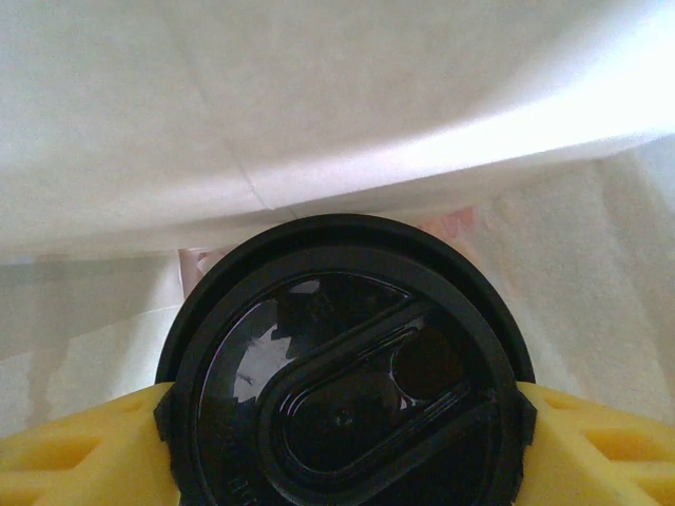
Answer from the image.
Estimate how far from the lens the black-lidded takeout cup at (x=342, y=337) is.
It's about 80 mm away.
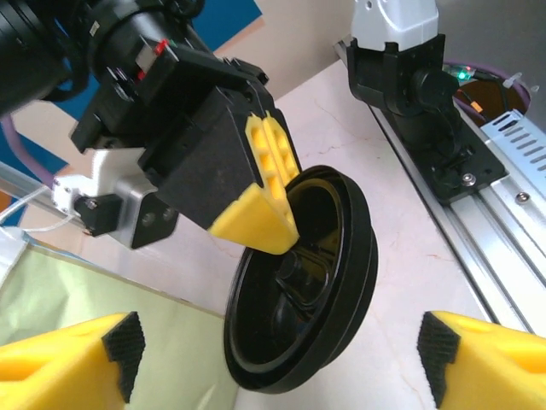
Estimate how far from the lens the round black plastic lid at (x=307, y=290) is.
It's about 148 mm away.
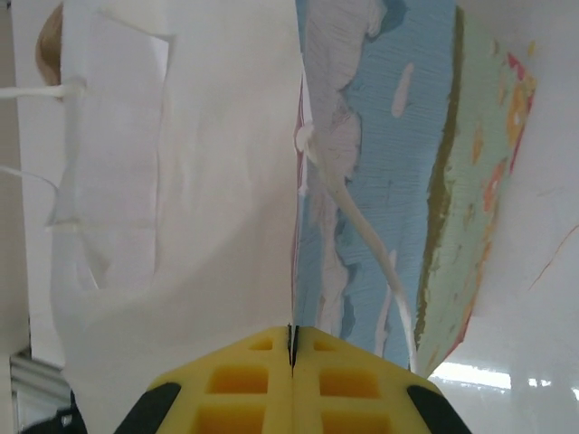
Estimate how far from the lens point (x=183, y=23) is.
It's about 392 mm away.
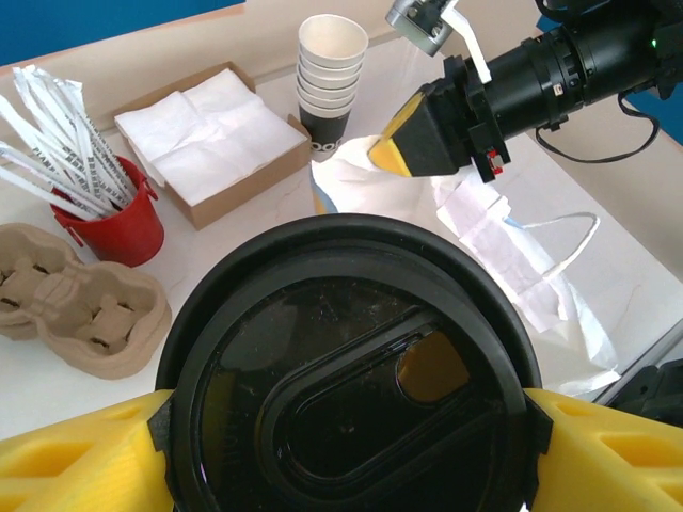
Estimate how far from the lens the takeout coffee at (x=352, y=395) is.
It's about 86 mm away.
